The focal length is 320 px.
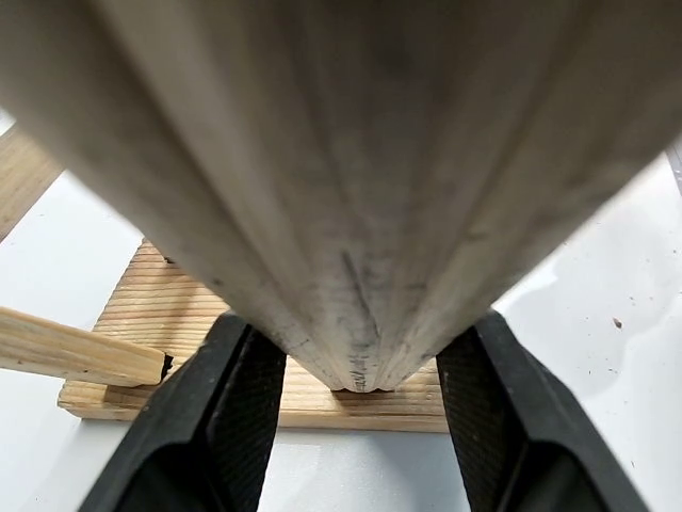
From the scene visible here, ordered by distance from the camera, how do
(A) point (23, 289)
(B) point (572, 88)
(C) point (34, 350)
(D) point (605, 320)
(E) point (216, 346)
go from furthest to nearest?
(A) point (23, 289)
(D) point (605, 320)
(C) point (34, 350)
(E) point (216, 346)
(B) point (572, 88)

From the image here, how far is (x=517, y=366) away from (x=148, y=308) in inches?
7.74

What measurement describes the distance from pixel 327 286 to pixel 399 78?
3.2 cm

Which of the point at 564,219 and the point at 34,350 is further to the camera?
the point at 34,350

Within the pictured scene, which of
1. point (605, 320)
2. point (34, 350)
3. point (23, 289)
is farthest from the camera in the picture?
point (23, 289)

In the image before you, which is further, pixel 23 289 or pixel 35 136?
pixel 23 289

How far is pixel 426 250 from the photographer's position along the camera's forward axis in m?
0.045

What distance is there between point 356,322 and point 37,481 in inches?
9.18

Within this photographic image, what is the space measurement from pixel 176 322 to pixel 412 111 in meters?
0.187

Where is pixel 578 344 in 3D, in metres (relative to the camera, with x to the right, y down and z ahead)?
(0.128, 0.038, 0.181)

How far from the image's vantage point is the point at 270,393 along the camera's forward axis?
0.076 metres

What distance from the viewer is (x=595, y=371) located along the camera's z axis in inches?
6.79

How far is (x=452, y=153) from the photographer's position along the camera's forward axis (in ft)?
0.110

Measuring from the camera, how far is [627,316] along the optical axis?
0.187m

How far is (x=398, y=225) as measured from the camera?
41mm

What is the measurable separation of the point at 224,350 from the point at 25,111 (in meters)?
0.046

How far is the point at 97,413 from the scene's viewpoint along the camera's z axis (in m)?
0.179

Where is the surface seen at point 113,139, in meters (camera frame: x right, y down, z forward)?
(-0.024, -0.014, 0.033)

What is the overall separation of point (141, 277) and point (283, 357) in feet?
0.550

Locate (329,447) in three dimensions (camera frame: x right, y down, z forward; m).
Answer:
(-0.010, 0.085, 0.159)

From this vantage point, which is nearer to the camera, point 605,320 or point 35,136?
point 35,136

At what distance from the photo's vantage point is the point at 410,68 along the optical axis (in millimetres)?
28

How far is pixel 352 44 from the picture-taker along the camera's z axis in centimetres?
2.7
